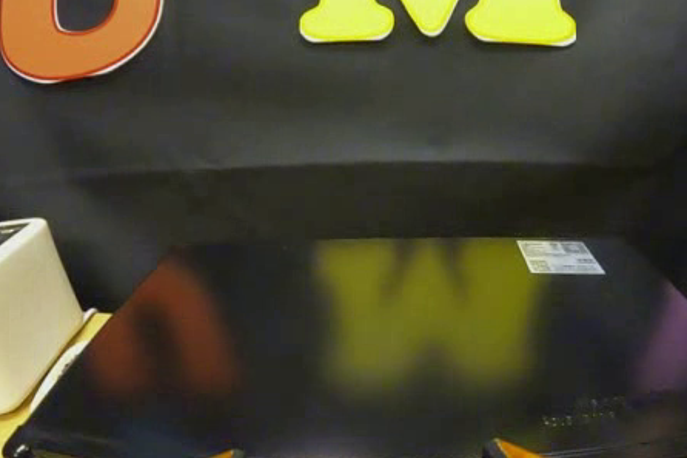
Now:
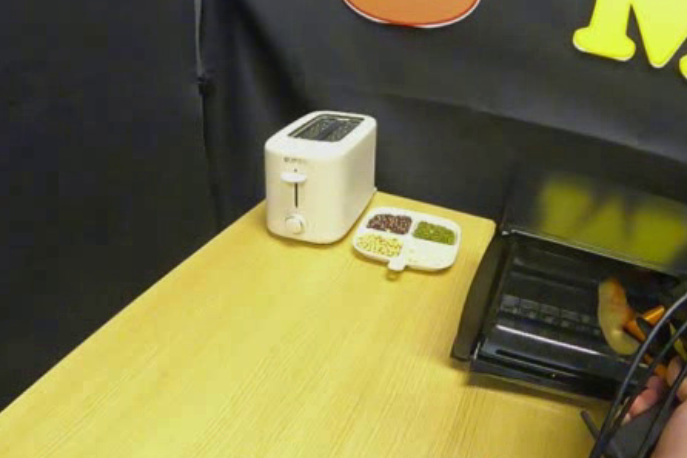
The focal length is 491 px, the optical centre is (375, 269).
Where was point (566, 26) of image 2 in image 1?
[288, 14]
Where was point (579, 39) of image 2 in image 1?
[311, 26]
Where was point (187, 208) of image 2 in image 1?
out of view
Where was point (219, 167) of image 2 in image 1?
out of view
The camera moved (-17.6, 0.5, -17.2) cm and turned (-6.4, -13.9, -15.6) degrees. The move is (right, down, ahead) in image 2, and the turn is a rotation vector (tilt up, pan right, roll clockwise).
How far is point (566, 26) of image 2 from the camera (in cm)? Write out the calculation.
Same point in image 1: (288, 14)
Lens distortion: too large to triangulate
Depth by eye ≈ 64.5 cm
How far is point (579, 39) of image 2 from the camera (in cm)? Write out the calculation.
Same point in image 1: (311, 26)
Lens distortion: too large to triangulate
Depth by eye ≈ 65.0 cm
